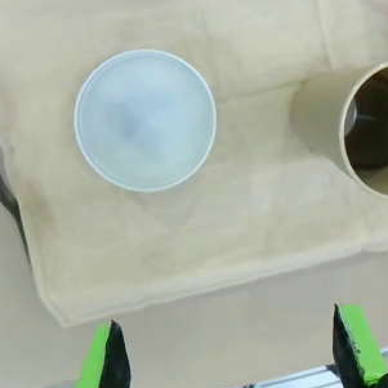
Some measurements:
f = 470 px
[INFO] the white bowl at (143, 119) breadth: 5.0 inches
